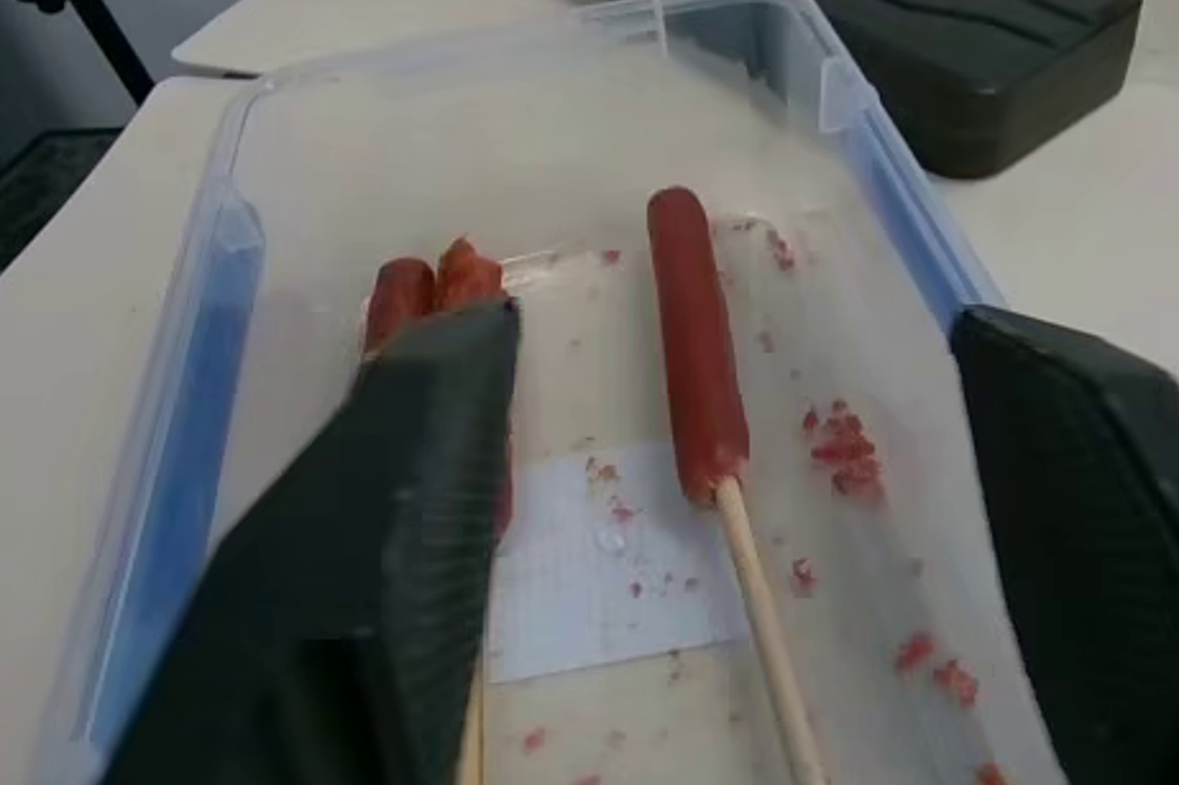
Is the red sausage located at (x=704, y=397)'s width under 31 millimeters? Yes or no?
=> Yes.
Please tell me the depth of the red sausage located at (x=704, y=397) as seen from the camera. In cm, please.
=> 21 centimeters.
